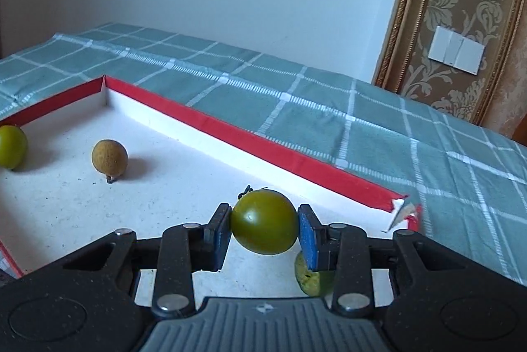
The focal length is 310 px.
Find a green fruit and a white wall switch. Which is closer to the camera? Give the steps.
Green fruit: pixel (263, 217), depth ≈ 12.9 cm
White wall switch: pixel (451, 49), depth ≈ 67.6 cm
Depths: 12.9 < 67.6
Closer: green fruit
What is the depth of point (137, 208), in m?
0.201
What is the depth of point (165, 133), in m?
0.280
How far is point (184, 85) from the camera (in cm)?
39.0
